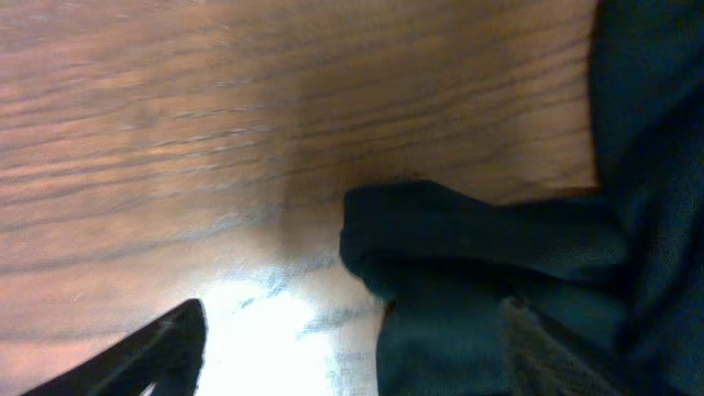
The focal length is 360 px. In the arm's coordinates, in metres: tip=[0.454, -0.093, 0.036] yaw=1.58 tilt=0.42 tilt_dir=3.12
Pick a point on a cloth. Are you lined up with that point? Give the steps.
Cloth: at (597, 254)
Where the gripper would land: (347, 282)
Gap right in the image ≈ 0.095 m
Gap up in the image ≈ 0.012 m
Image right, in the arm's axes = (cos(yaw), sin(yaw)) = (cos(1.58), sin(1.58)) = (-0.009, 1.000)
Image up, in the arm's axes = (-sin(yaw), cos(yaw)) = (-1.000, -0.009)
Move = gap right × image right + gap up × image up = 0.095 × (-0.009, 1.000) + 0.012 × (-1.000, -0.009) = (-0.013, 0.095) m
Goal = tip + move = (0.454, -0.093) + (-0.013, 0.095) = (0.441, 0.002) m
Length of the move = √((-0.013)² + 0.095²) = 0.096 m
Lined up (within 0.02 m)? 0.096 ≥ 0.02, so no
